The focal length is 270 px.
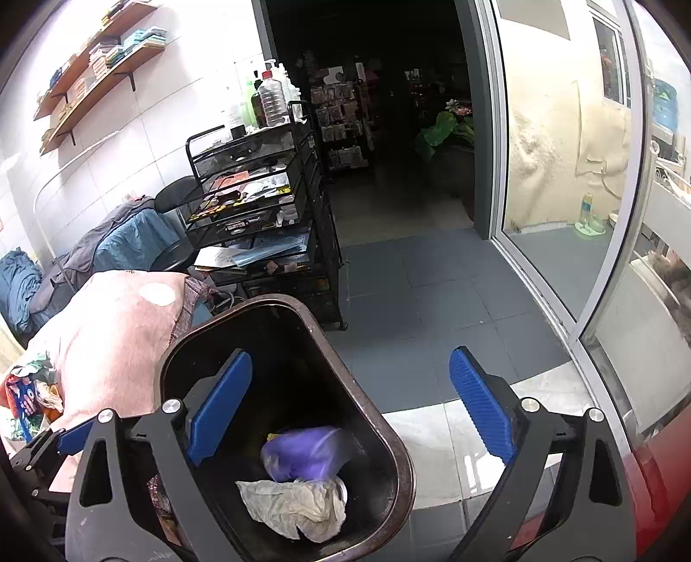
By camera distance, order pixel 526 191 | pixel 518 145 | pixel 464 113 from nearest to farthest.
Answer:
1. pixel 518 145
2. pixel 526 191
3. pixel 464 113

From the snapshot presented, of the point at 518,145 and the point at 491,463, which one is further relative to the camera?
the point at 518,145

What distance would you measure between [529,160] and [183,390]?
1.63 meters

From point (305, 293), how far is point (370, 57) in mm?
2971

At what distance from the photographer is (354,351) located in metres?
1.02

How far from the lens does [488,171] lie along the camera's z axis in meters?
1.19

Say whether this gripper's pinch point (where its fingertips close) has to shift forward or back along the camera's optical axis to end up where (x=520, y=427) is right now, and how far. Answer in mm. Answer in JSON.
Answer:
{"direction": "back", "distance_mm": 70}

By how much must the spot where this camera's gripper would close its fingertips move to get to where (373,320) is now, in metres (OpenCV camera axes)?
(0.098, 0.143, 1.006)

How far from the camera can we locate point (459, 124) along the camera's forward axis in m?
1.68

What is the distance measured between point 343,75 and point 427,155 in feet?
5.73

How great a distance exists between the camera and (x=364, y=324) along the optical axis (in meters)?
1.13

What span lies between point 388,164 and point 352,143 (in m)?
0.52

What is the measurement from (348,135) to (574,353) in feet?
9.98

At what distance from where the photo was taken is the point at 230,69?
0.83m

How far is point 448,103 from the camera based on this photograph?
72.32 inches

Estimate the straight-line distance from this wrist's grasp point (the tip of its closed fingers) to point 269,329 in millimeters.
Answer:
236

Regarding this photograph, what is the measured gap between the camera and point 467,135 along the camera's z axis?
1.67 metres

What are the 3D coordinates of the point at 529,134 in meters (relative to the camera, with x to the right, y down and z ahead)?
(0.932, -0.754, 1.002)

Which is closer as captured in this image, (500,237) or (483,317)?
(483,317)

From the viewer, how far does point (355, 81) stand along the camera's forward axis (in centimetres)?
248.5

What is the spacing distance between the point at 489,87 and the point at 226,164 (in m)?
1.20

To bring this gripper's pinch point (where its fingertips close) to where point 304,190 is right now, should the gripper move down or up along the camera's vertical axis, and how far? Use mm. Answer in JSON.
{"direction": "up", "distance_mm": 273}

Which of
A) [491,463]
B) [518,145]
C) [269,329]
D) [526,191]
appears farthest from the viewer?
[526,191]

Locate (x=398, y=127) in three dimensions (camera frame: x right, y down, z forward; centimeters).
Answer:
(58.4, -185.8, 284.3)

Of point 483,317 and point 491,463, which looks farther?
point 483,317

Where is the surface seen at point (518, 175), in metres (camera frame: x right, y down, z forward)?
(0.895, -0.556, 1.139)

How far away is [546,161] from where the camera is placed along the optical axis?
1086mm
